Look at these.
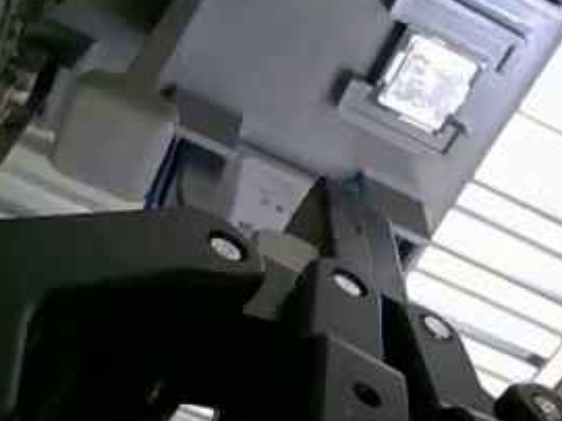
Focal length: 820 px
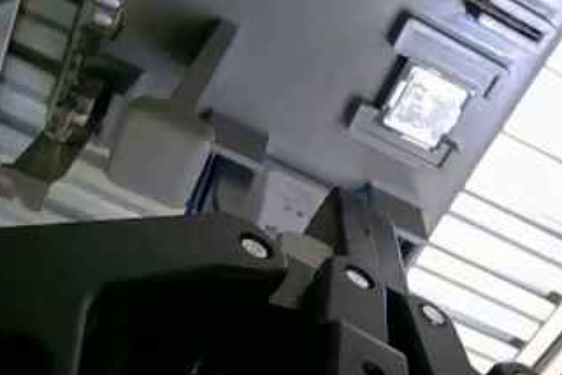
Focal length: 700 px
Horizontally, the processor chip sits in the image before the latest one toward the right.
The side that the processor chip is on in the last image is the right.
